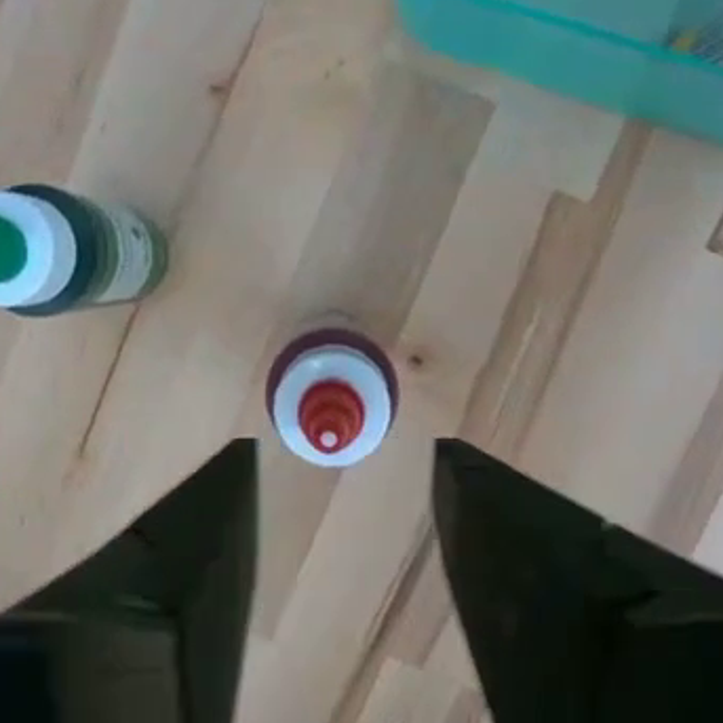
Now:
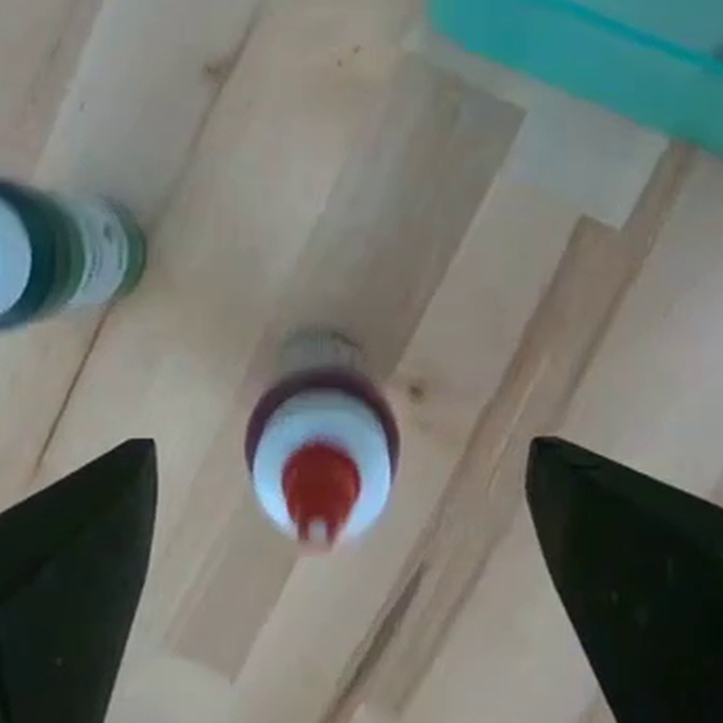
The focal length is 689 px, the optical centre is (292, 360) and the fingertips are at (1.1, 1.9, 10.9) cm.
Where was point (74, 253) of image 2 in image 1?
[110, 246]
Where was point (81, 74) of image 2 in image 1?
[100, 101]
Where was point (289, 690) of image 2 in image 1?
[323, 653]
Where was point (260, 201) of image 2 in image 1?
[266, 201]
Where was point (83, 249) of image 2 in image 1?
[116, 243]
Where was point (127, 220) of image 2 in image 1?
[150, 225]
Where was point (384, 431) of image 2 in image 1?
[390, 394]
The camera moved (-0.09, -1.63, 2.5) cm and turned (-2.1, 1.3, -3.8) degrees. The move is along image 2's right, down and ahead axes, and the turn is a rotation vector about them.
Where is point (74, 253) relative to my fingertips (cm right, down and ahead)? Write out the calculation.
Match in image 1: (110, 246)
Lens distortion: small
With the camera's turn undone = (110, 246) rotated by (2.1, -1.3, 3.8) degrees = (101, 207)
Parallax in y = 207 - 253 = -46 px
Pixels from centre = 207 - 360 = -153 px
Depth = (focal length × move down - pixels from centre × move ahead) / parallax = (689 × (-1.63) - (-153) × 2.5) / (-46) = (-1123.07 - (-382.5)) / (-46) = -740.57 / (-46) = 16.1 cm
Right of the camera = (x - centre x) × depth / focal length = (74 - 292) × 16.1 / 689 = -5.1 cm
Down from the camera = (y - centre y) × depth / focal length = (253 - 360) × 16.1 / 689 = -2.5 cm
From the fingertips = (right, down, depth) - fingertips = (-5.1, -2.5, 16.1) - (1.1, 1.9, 10.9) = (-6.2, -4.4, 5.2) cm
Between the fingers? no
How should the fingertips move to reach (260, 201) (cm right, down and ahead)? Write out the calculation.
Match in image 1: (266, 201)
Lens distortion: small
With the camera's turn undone = (266, 201) rotated by (2.1, -1.3, 3.8) degrees = (262, 172)
Parallax in y = 172 - 201 = -29 px
Pixels from centre = 172 - 360 = -188 px
Depth = (focal length × move down - pixels from centre × move ahead) / parallax = (689 × (-1.63) - (-188) × 2.5) / (-29) = (-1123.07 - (-470)) / (-29) = -653.07 / (-29) = 22.5 cm
Right of the camera = (x - centre x) × depth / focal length = (260 - 292) × 22.5 / 689 = -1.0 cm
Down from the camera = (y - centre y) × depth / focal length = (201 - 360) × 22.5 / 689 = -5.2 cm
From the fingertips = (right, down, depth) - fingertips = (-1.0, -5.2, 22.5) - (1.1, 1.9, 10.9) = (-2.1, -7.1, 11.6) cm
Between the fingers? no
